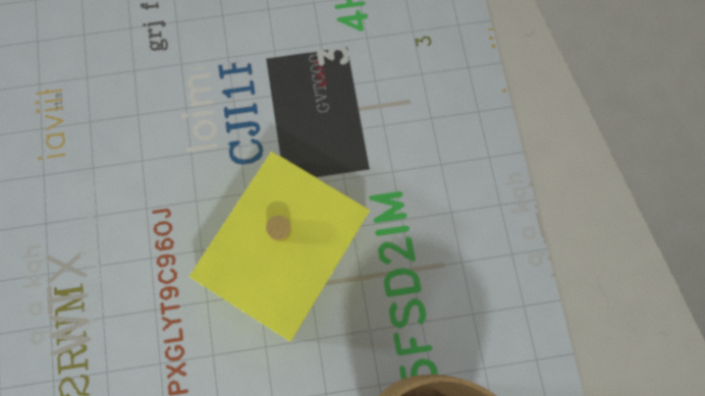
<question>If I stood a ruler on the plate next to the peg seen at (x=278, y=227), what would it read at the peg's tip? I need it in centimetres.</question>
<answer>About 1.2cm.</answer>
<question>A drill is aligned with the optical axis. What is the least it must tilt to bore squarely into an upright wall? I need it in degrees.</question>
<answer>About 78 degrees.</answer>
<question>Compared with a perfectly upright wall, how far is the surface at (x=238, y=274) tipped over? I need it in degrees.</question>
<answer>About 90 degrees.</answer>
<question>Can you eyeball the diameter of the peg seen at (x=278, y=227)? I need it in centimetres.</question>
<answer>About 1.5cm.</answer>
